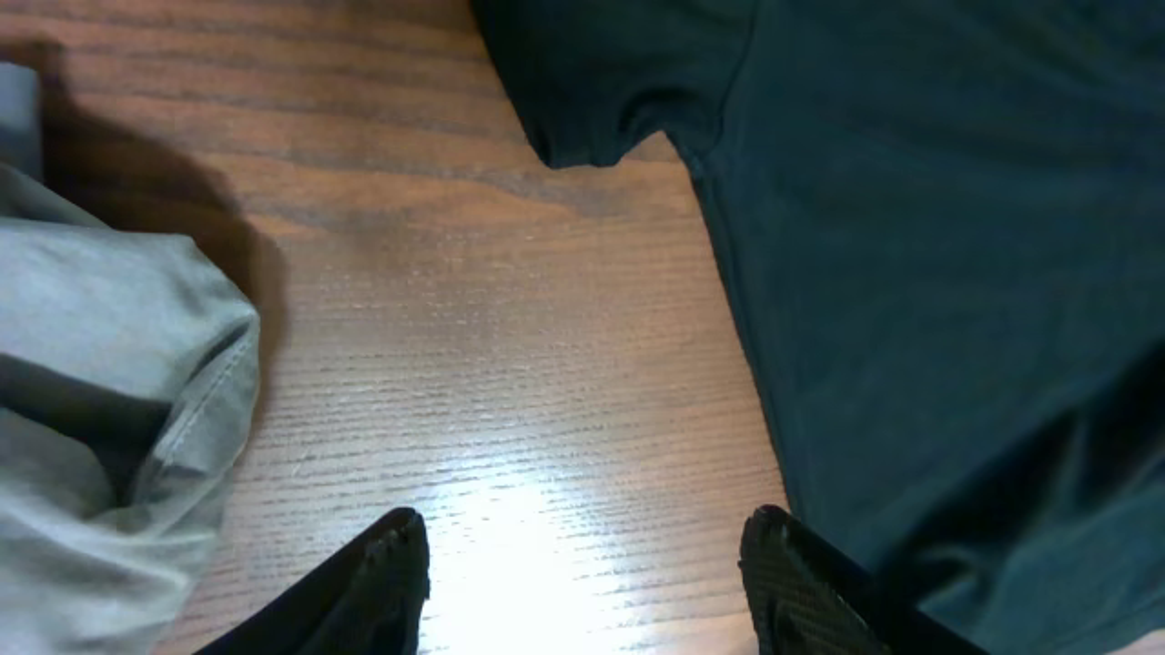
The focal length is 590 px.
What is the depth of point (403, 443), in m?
0.21
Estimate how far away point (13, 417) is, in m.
0.13
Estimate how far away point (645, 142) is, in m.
0.21
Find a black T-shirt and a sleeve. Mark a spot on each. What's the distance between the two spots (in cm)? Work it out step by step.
Black T-shirt: at (920, 137), depth: about 24.4 cm
Sleeve: at (616, 66), depth: about 20.6 cm
Offset across the image: about 12.9 cm
Depth offset = 24.4 - 20.6 = 3.8 cm
Total distance = sqrt(offset across the image^2 + depth offset^2) = sqrt(12.9^2 + 3.8^2) = 13.4 cm
